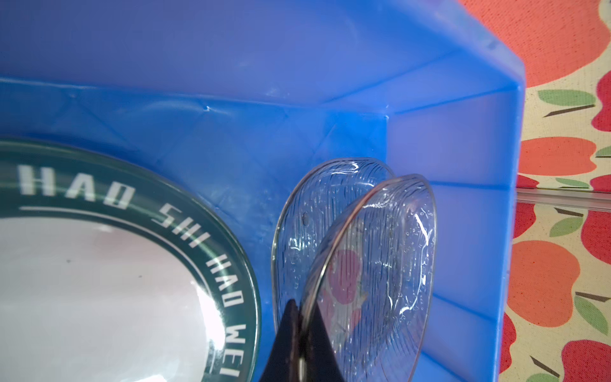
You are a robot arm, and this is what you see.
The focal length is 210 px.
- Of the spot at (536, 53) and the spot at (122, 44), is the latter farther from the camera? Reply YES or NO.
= NO
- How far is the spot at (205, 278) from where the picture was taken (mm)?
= 111
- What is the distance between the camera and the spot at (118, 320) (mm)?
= 95
